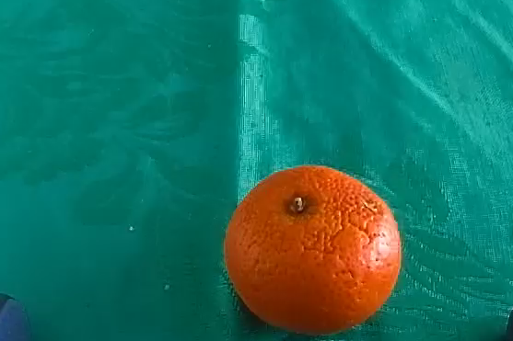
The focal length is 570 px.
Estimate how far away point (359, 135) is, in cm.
14.3
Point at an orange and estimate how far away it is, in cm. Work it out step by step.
Position in the image: (312, 247)
Edges: (234, 213), (391, 291)
Apparent size = √((391 − 234)² + (291 − 213)²) = 175 px
Actual size ≈ 3.3 cm
Depth = focal length × actual size / apparent size = 570 × 3.3 / 175 = 10.7 cm
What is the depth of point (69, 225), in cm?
12.7
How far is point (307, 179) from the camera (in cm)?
10.8
